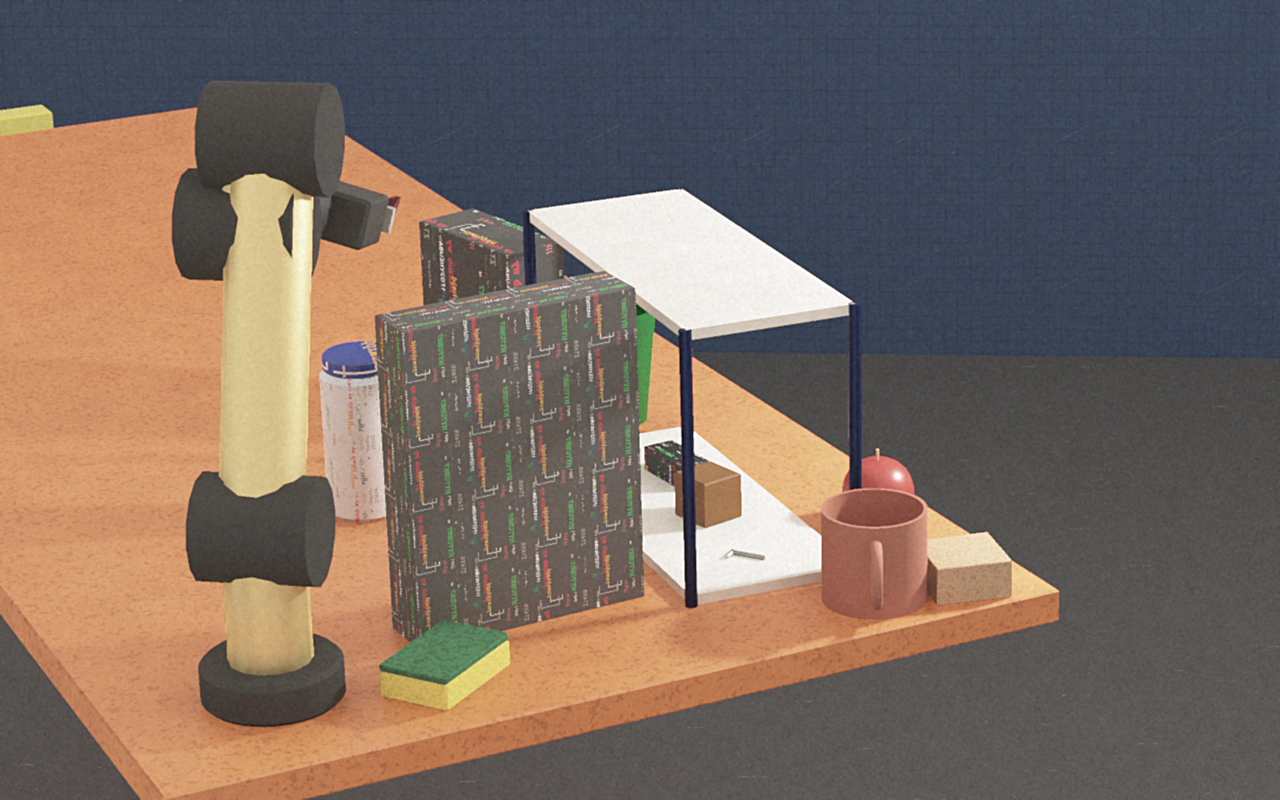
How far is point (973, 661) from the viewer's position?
15.713 feet

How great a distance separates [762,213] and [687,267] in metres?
3.239

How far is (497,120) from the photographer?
19.696 feet

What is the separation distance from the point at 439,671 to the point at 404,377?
234mm

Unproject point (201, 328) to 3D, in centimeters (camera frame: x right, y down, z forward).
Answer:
(-46.5, -7.6, 343.1)

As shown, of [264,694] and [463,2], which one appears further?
[463,2]

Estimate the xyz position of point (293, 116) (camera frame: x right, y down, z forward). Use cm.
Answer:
(-26.3, -21.6, 245.8)

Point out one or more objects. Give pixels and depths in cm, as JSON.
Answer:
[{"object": "box", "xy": [512, 454], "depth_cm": 262.9}, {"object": "sponge", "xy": [444, 665], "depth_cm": 254.6}]

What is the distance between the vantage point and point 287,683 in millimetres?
2508

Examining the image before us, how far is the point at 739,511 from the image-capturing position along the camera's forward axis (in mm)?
2866

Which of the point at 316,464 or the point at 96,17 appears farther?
the point at 96,17

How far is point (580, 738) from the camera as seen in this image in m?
4.583

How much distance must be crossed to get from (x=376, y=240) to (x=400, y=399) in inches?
6.22

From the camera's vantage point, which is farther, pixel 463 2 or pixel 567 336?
pixel 463 2

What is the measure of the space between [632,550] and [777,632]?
0.147 metres

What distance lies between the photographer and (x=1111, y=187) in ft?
19.424

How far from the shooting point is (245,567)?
2485mm

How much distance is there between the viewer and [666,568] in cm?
276.6
